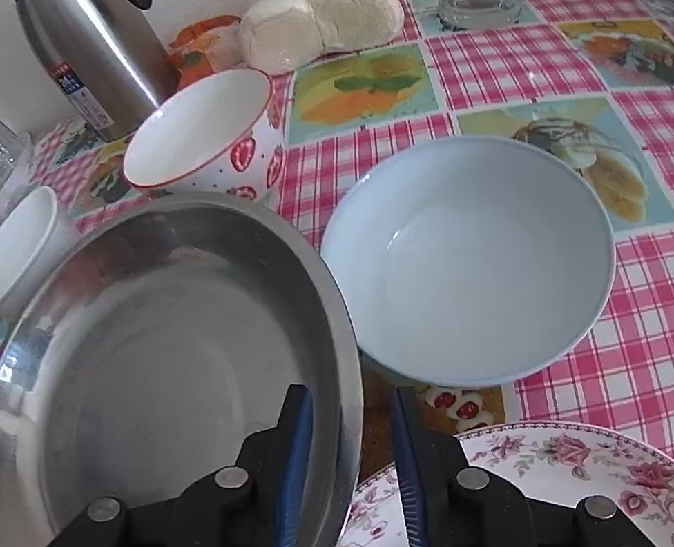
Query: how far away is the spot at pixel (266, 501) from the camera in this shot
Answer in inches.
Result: 2.9 in.
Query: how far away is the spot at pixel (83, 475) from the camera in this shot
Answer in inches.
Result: 7.0 in.
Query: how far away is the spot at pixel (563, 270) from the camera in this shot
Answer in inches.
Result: 6.0 in.
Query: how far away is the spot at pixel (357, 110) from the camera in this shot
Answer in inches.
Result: 11.8 in.
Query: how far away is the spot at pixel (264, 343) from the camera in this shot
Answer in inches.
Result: 7.3 in.
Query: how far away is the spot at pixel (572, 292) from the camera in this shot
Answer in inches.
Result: 5.6 in.
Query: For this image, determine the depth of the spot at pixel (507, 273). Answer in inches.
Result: 6.8 in.
